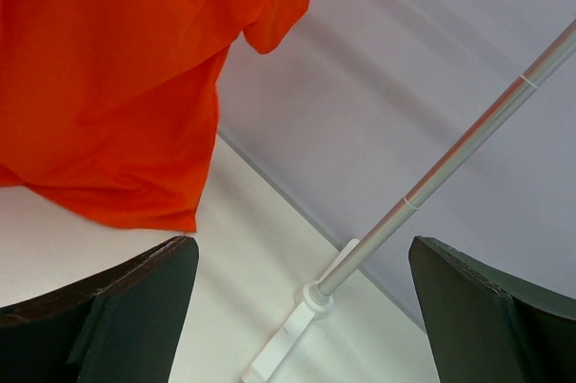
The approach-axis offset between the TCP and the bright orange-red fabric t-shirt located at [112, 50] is 27 cm.
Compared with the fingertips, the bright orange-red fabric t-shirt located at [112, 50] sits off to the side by 19 cm left.
